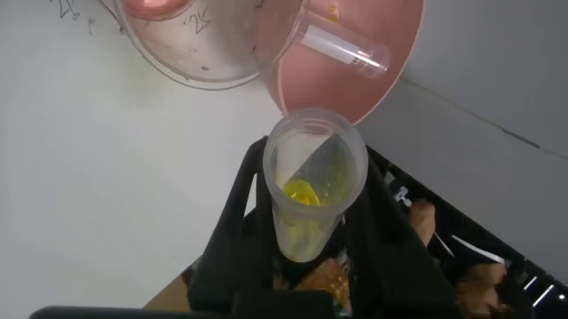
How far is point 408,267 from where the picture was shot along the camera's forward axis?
0.235ft

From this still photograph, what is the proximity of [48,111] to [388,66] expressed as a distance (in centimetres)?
26.5

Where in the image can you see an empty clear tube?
(345, 49)

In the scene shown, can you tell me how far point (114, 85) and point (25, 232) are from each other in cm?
13.9

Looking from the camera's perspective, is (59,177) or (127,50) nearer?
(127,50)

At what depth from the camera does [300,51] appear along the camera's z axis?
26.6 cm

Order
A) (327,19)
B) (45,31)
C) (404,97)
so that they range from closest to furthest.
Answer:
(45,31), (327,19), (404,97)

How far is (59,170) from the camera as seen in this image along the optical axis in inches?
8.29

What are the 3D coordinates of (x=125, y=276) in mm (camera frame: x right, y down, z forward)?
(-175, 128, 319)

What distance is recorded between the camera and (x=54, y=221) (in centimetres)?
23.1

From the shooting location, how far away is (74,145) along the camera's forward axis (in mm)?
207

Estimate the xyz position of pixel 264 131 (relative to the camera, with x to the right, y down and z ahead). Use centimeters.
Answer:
(-1.9, -3.4, 31.5)

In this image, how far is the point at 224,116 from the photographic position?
0.27 m

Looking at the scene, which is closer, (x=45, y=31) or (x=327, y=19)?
(x=45, y=31)

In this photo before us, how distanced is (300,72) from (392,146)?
433mm

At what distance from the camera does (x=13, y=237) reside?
21.9 centimetres

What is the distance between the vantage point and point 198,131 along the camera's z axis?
263 millimetres

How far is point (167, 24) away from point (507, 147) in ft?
1.32
